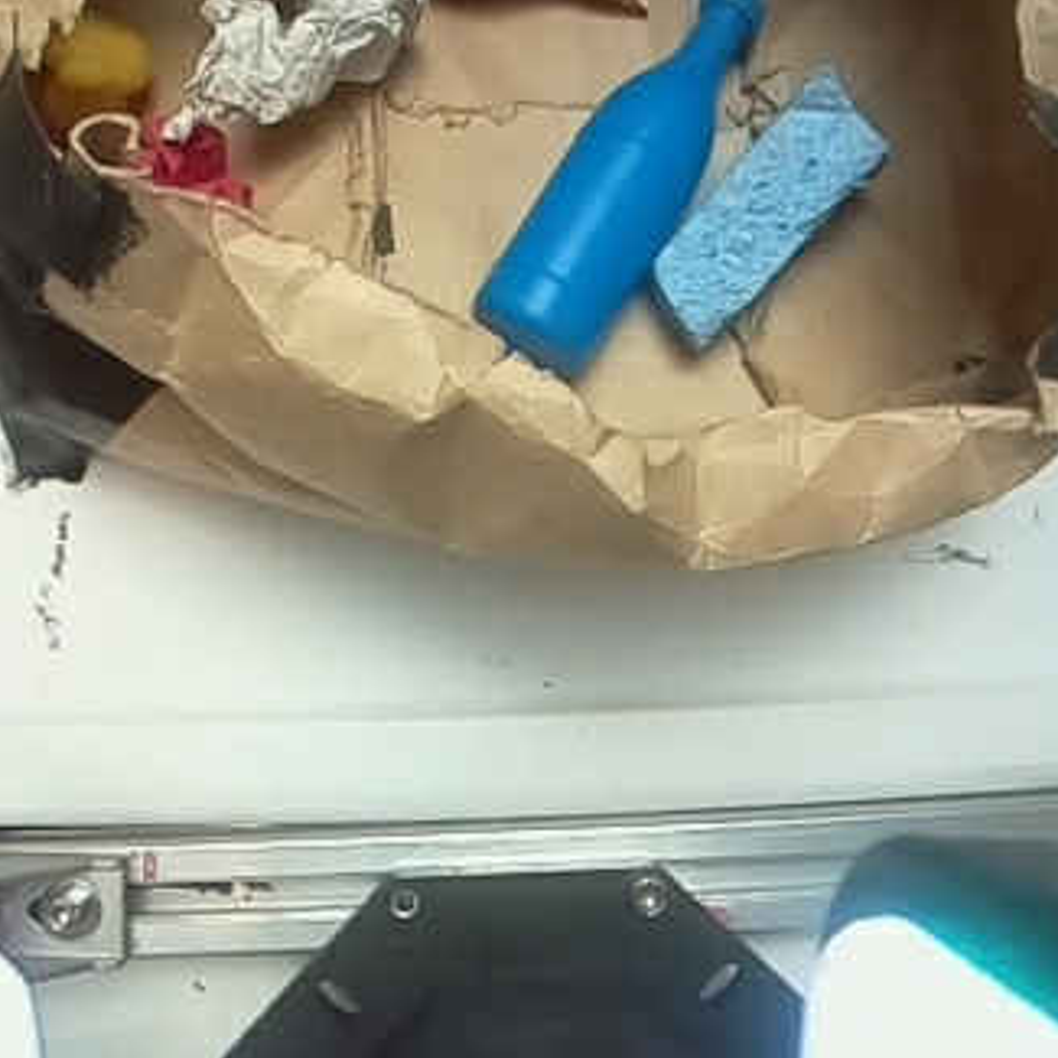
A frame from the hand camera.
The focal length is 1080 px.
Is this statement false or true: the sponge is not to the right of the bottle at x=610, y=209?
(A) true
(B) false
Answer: B
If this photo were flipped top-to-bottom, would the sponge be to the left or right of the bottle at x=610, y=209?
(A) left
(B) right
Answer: B
